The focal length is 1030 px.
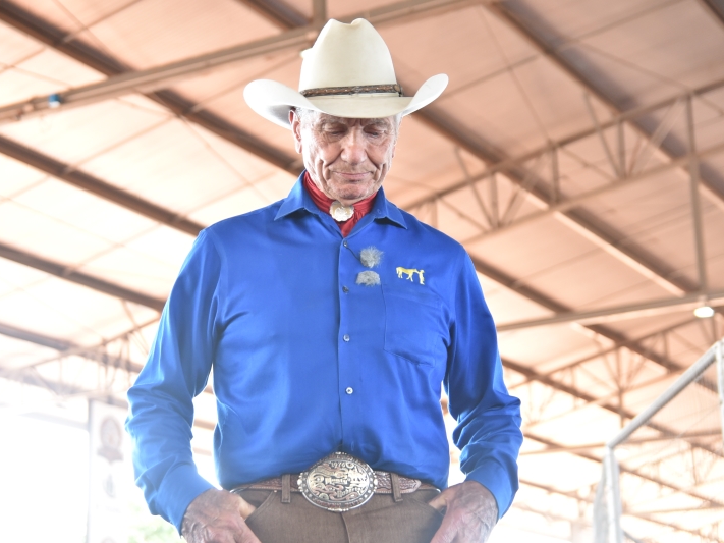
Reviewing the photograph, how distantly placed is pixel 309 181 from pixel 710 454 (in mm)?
2067

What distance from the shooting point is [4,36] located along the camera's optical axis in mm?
8816

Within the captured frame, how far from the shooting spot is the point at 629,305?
12658 millimetres

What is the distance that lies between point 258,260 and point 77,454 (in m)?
19.0

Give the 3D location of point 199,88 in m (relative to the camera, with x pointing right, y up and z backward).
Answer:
(-1.60, 1.80, -10.06)

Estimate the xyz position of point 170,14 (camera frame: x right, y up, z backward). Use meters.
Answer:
(-1.64, 2.20, -8.78)

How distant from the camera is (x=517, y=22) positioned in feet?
31.9

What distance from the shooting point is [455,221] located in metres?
13.0

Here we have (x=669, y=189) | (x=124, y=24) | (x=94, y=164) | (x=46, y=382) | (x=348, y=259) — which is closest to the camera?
(x=348, y=259)

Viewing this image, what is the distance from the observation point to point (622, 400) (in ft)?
64.5

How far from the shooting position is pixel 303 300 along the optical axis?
1854mm

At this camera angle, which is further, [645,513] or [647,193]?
[647,193]

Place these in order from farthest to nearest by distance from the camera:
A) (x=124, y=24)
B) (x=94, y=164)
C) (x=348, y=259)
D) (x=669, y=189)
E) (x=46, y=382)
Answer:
(x=46, y=382) > (x=669, y=189) > (x=94, y=164) > (x=124, y=24) > (x=348, y=259)

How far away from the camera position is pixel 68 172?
11.1m

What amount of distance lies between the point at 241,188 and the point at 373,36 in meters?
9.70

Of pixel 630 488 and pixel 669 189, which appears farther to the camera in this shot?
pixel 669 189

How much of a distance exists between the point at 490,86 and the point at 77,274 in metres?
6.38

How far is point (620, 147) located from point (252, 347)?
10.3 m

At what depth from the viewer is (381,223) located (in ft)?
6.68

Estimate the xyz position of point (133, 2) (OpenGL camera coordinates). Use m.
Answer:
(-1.93, 2.27, -8.65)

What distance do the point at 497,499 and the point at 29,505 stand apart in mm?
19185

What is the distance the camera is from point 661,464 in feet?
13.3
